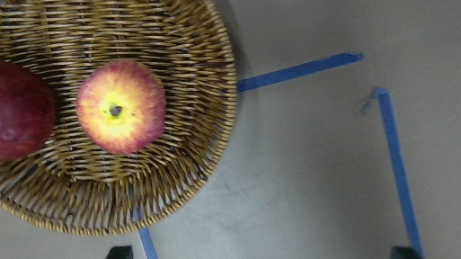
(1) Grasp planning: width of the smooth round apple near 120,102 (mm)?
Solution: 66 mm.
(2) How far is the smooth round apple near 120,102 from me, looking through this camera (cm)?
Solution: 30.0 cm.
